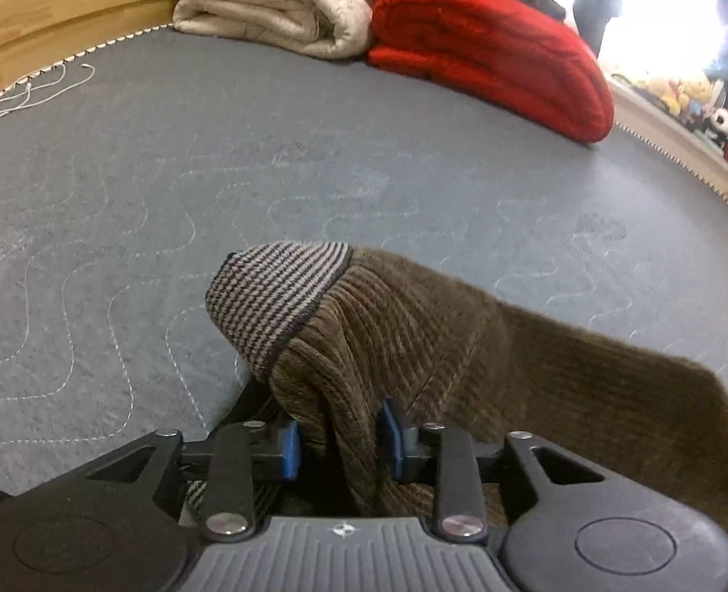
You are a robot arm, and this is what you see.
- Looking at this photo, what's the depth of pixel (337,178)?
[A] 10 in
[B] 41 in
[C] 16 in
[D] 25 in
- C
- Which is further off, pixel (145,188) or pixel (436,204)?
[A] pixel (145,188)
[B] pixel (436,204)
- B
- Which object has the greater depth, pixel (158,161) or pixel (405,8)?
[A] pixel (158,161)
[B] pixel (405,8)
- B
